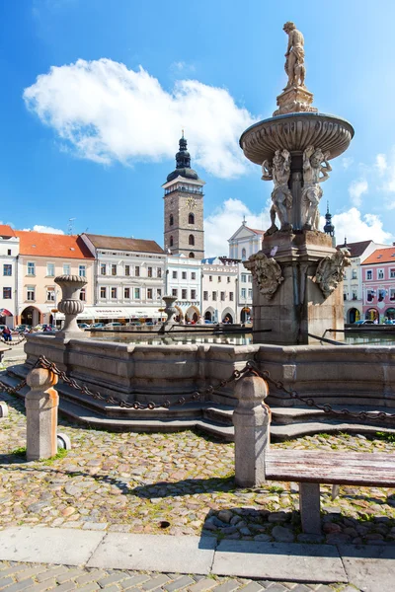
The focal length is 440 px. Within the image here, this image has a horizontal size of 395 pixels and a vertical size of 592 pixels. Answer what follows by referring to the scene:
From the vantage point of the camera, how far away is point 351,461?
3594mm

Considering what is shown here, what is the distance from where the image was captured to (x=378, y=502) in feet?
13.0

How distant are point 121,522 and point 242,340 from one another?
777cm

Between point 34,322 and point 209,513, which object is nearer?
point 209,513

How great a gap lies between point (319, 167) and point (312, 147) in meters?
0.46

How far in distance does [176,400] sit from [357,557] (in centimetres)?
406

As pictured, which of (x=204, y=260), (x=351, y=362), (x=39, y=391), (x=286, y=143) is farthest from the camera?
(x=204, y=260)

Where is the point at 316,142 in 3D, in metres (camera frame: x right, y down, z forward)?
(2.55, -3.29, 9.37)

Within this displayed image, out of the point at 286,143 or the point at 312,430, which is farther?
the point at 286,143

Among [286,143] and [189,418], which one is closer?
[189,418]

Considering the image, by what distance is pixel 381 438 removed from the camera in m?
5.64

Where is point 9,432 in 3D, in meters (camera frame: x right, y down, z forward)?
(-2.83, 2.06, 6.57)

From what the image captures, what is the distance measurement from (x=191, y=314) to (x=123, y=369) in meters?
54.2

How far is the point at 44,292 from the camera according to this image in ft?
160

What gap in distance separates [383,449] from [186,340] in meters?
6.72

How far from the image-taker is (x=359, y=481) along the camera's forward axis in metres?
3.22

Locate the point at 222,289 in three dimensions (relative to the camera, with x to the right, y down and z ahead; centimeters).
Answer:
(365, -93, 6334)

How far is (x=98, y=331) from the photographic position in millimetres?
13234

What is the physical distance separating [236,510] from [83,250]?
169 feet

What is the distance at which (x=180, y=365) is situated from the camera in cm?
686

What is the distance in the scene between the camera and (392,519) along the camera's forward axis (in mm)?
3607

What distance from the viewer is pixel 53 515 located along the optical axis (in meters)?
3.78

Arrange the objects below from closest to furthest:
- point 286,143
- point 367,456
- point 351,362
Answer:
point 367,456 < point 351,362 < point 286,143
